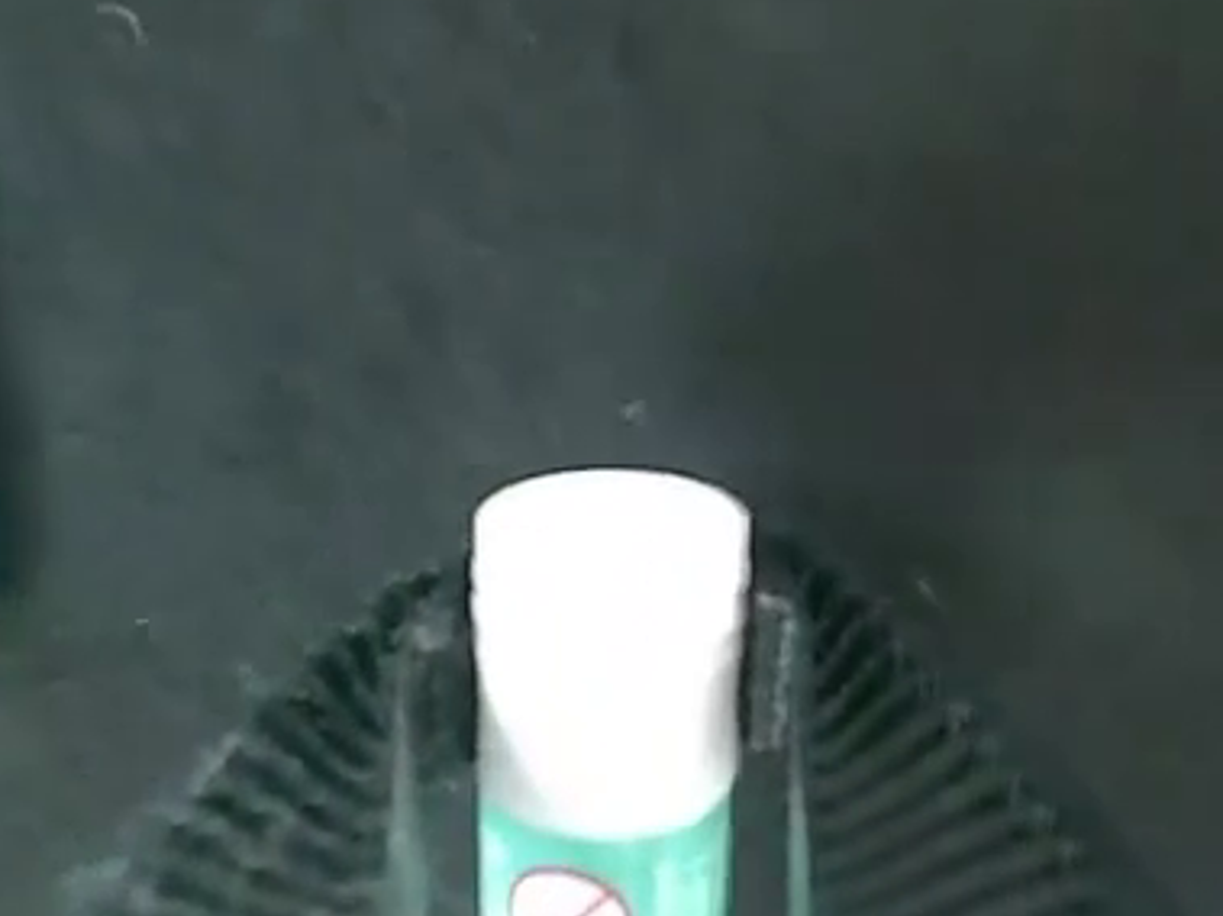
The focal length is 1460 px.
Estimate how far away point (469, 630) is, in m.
0.121
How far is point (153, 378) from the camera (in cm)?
14.8
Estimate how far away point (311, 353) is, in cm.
14.7
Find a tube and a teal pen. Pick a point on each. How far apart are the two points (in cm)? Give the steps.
Tube: pixel (611, 604), depth ≈ 11.8 cm
Teal pen: pixel (605, 904), depth ≈ 12.4 cm
Gap across the image ≈ 2.6 cm
Depth gap = 12.4 − 11.8 = 0.6 cm
Distance = √(gap across the image² + depth gap²) = √(2.6² + 0.6²) = 2.7 cm
